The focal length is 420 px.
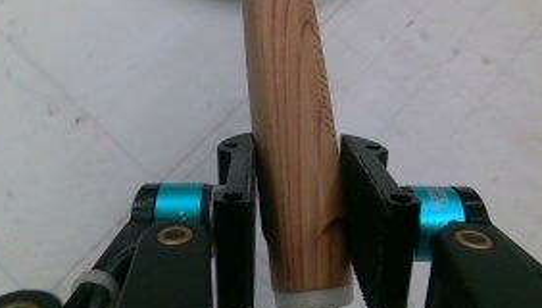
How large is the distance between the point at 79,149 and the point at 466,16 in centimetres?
19.0

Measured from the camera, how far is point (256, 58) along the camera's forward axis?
0.296 feet

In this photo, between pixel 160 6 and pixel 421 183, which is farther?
pixel 160 6

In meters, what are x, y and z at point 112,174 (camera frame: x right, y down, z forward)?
(-0.065, 0.008, 0.170)

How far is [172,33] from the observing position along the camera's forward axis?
0.195m

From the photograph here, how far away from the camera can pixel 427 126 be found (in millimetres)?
184

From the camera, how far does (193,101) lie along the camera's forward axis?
18.3cm

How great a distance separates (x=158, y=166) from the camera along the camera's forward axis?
0.172m

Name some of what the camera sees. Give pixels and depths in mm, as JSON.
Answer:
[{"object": "handle", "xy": [291, 112], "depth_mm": 83}]

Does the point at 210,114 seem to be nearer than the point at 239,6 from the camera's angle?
Yes

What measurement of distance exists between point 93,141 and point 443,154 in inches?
5.85

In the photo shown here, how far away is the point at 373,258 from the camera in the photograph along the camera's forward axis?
68 millimetres

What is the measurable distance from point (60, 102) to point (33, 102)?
0.039 feet

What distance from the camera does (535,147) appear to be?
0.182 metres

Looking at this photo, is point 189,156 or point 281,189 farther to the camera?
point 189,156

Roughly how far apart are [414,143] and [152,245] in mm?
145

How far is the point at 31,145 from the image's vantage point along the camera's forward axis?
0.566 ft

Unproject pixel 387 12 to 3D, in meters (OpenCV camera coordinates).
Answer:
(0.056, -0.069, 0.204)
